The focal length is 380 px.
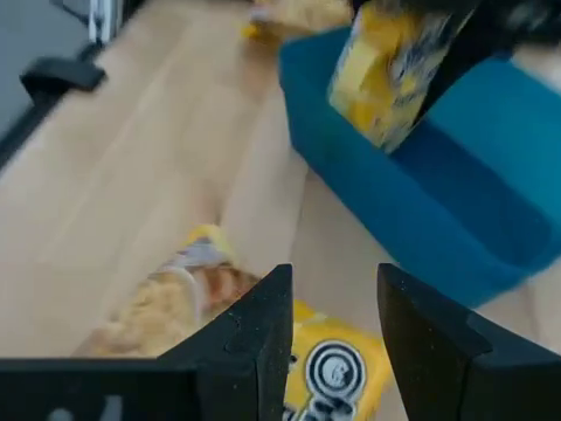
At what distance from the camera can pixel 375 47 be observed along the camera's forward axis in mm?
181

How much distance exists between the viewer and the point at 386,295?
0.309 ft

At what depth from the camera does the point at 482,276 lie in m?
0.15

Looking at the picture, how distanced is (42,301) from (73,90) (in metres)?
0.18

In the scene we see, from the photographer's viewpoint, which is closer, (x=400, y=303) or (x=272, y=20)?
(x=400, y=303)

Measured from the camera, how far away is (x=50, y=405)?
0.04 metres

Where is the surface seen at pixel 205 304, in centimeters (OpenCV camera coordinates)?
(-3.1, 3.9, 16.0)

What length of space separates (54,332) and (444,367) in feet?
0.63

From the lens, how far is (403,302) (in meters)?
0.08

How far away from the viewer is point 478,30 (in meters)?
0.18

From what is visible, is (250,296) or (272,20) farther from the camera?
(272,20)

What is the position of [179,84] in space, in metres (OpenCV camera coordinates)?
(-0.081, -0.101, 0.310)

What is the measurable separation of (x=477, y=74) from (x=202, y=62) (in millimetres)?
218

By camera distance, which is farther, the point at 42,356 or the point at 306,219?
the point at 306,219

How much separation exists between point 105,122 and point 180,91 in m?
0.06

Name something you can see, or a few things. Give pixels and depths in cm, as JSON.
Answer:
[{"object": "yellow Maruchan packet", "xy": [390, 63], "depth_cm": 18.4}]

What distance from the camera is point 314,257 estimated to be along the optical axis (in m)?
0.22

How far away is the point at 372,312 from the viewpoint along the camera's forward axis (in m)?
0.20
